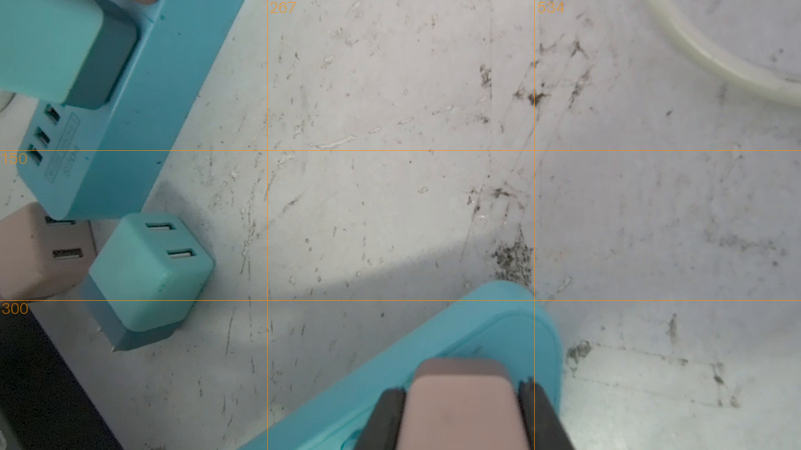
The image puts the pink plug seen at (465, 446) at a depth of 7 cm.
